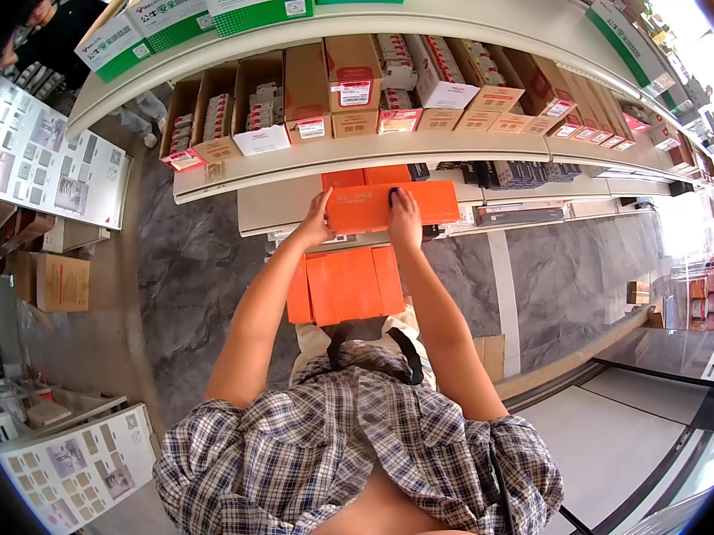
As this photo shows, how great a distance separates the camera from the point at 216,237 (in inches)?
57.04

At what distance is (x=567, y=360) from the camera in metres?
1.448

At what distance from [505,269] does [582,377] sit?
44.54 inches

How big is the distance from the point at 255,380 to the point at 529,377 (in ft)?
5.875

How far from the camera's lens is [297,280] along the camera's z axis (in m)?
1.262

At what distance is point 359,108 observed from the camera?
1.353 feet

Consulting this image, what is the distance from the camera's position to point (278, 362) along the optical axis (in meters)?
1.464

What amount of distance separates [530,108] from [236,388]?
0.749 m

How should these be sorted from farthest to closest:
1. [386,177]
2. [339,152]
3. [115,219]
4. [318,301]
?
[115,219]
[318,301]
[386,177]
[339,152]

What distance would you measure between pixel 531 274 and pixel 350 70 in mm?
1671

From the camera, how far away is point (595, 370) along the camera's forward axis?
1401 millimetres

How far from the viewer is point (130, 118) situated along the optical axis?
1205 millimetres

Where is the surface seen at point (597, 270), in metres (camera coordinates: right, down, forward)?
(1.963, 0.044, 1.592)

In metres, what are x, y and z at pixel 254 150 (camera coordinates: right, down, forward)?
(-0.203, -0.228, 0.476)

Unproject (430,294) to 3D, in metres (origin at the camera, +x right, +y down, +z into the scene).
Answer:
(0.121, 0.045, 0.438)

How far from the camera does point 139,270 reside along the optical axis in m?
1.390

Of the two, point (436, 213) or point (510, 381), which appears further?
point (510, 381)

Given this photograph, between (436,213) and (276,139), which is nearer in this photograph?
(276,139)

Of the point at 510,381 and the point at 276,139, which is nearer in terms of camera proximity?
the point at 276,139

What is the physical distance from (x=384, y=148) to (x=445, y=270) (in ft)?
3.583

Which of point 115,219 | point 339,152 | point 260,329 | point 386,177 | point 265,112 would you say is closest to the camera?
point 260,329

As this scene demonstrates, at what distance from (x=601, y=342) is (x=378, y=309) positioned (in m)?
1.909

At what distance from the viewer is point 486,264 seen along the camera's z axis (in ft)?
4.936
